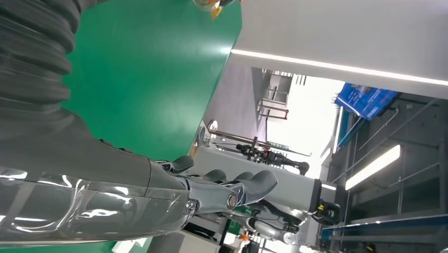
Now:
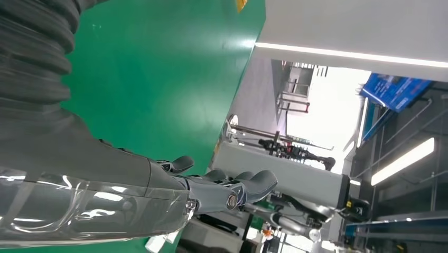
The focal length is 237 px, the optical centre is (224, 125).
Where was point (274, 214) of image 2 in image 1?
[250, 219]
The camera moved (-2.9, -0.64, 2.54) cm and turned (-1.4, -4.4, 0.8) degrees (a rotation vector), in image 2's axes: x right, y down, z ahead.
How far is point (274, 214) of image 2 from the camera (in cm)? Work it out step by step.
Match in image 1: (250, 219)
Lens distortion: small
Without the rotation = (250, 219) rotated by (1.4, 4.4, -0.8) degrees = (270, 213)
Disparity in x = 270 - 274 = -4 px, too small to triangulate
Depth by eye ≈ 192.3 cm
